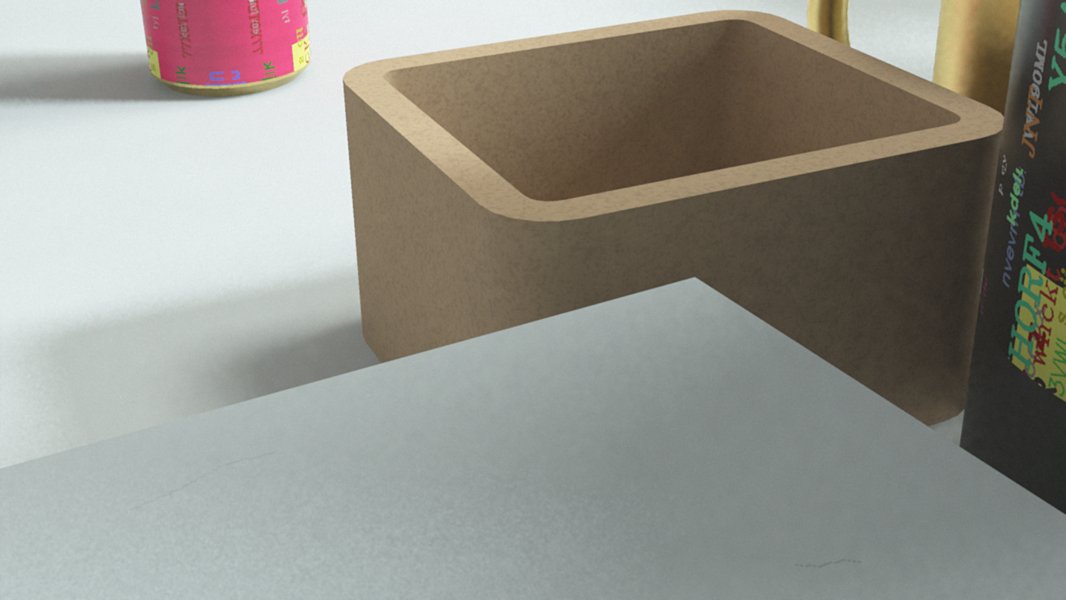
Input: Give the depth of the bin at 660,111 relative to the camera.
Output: 32.3cm
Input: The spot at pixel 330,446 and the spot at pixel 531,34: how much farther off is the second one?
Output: 34.3cm
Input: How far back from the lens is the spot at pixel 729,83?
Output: 32.7cm
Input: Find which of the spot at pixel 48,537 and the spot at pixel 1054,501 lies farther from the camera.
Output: The spot at pixel 1054,501
